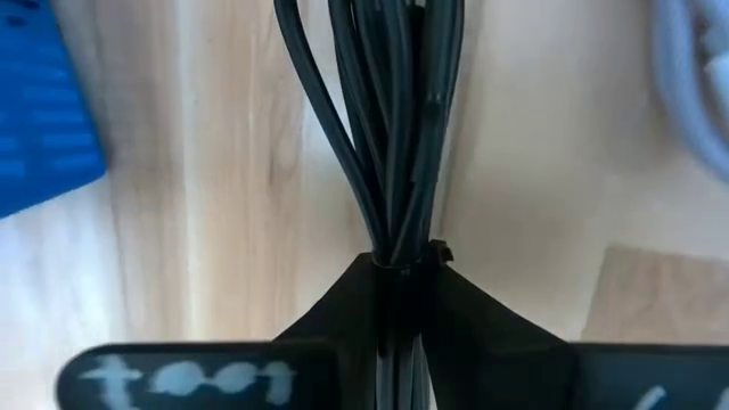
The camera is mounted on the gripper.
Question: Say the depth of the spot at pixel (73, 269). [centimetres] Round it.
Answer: 15cm

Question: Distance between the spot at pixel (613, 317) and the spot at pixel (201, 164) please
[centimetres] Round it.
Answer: 13cm

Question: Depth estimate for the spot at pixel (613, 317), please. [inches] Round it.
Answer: 4in

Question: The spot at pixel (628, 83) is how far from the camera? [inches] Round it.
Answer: 3in

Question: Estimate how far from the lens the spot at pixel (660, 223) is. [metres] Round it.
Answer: 0.09m

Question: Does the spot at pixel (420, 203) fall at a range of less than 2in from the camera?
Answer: Nope

